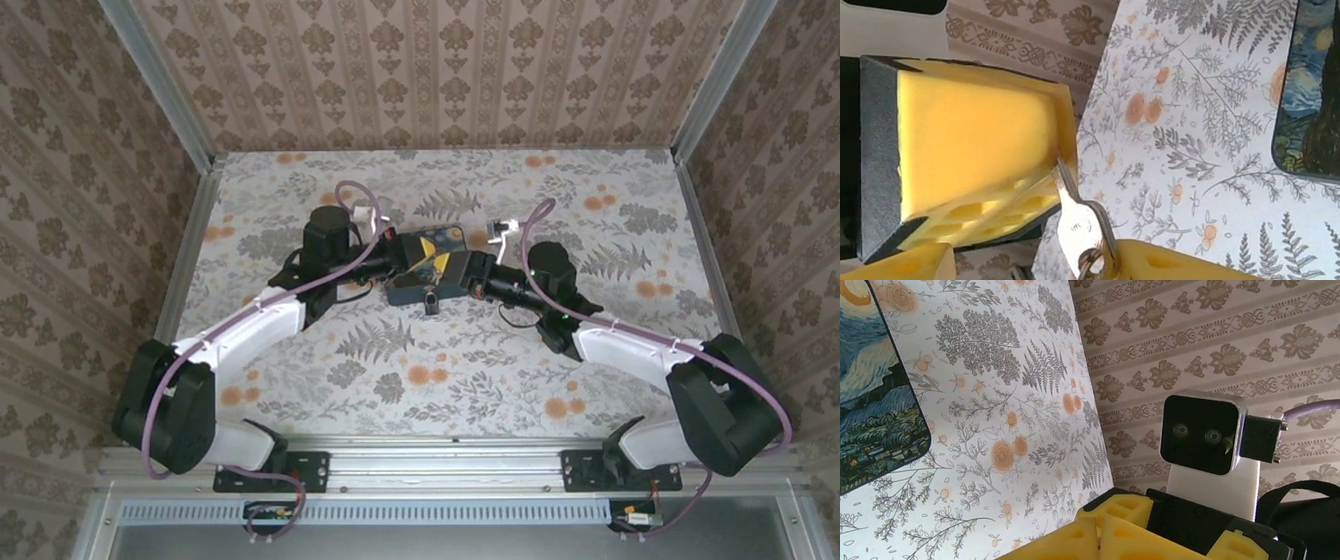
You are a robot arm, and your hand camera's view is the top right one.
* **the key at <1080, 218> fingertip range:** 14 mm
